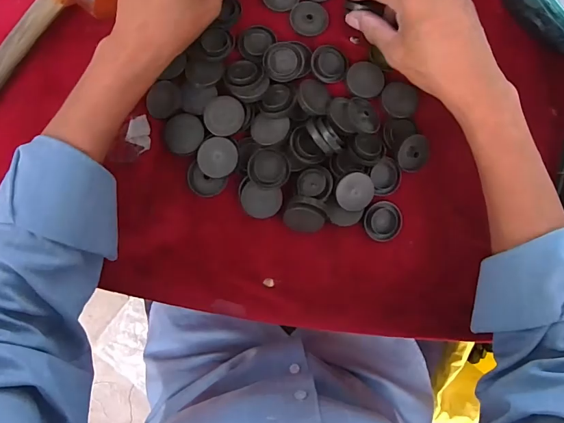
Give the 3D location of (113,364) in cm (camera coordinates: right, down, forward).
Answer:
(-45.7, 42.4, 102.9)

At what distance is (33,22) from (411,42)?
0.317 m

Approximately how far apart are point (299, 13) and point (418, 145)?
156 millimetres

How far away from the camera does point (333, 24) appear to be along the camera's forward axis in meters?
0.349

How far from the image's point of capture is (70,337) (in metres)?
0.289

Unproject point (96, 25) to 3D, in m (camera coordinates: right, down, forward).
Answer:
(-0.172, -0.170, 0.334)

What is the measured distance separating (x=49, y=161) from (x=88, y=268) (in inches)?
3.49

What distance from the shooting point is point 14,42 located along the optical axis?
0.297 metres

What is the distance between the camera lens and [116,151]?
34.3cm

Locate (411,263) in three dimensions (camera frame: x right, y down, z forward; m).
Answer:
(0.115, 0.047, 0.360)

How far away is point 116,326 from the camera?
103.0 cm

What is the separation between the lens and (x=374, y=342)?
1.707 ft

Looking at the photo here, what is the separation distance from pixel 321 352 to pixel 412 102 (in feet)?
0.970

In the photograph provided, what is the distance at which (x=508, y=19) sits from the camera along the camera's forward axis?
1.145 ft

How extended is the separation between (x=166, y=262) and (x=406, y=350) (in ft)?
1.174

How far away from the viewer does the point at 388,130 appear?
1.155 feet

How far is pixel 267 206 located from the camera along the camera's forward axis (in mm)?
342

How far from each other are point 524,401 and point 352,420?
13.8 centimetres
